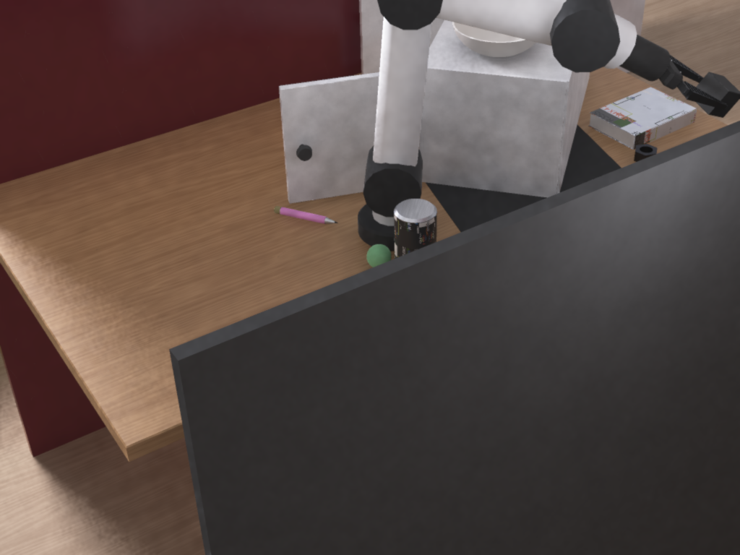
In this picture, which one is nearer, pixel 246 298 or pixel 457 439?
pixel 457 439

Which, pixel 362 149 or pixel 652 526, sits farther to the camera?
pixel 362 149

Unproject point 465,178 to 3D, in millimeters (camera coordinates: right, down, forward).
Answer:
(170, -176, 1932)

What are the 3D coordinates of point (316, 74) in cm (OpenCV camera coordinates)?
(-11.1, -42.4, 226.2)

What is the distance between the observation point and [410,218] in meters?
1.646

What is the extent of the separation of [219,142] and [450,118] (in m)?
0.485

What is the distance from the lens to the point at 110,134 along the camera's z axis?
2.065 meters

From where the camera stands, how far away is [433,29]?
2.260 m

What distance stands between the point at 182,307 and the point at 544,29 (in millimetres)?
684

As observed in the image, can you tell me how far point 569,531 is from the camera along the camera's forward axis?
1.601 metres

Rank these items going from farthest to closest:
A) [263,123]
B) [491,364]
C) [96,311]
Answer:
[263,123] → [96,311] → [491,364]

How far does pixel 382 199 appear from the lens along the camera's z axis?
173.9 cm

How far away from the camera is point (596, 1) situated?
1.487 meters

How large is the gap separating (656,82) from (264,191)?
2170 millimetres

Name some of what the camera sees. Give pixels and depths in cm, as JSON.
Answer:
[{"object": "ball", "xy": [378, 255], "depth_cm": 172.5}, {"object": "marker", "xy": [303, 215], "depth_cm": 186.4}]

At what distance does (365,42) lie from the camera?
2.233m

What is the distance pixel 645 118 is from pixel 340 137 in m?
0.620

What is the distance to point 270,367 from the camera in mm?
1084
